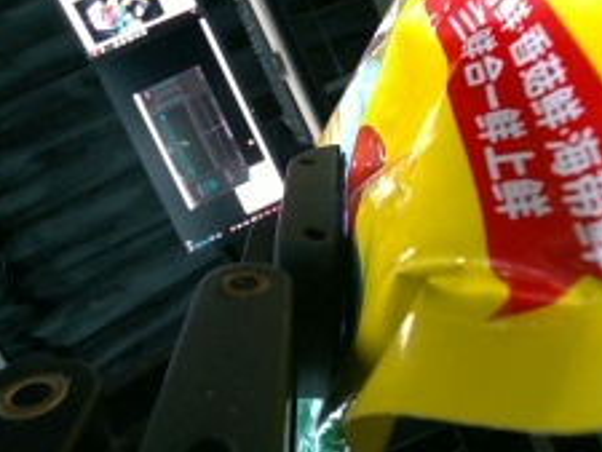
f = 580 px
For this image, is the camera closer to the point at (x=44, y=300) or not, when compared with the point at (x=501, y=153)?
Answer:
No
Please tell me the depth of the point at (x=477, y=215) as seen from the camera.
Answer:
Around 0.07 m
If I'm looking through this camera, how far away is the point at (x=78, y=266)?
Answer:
Around 2.30 m
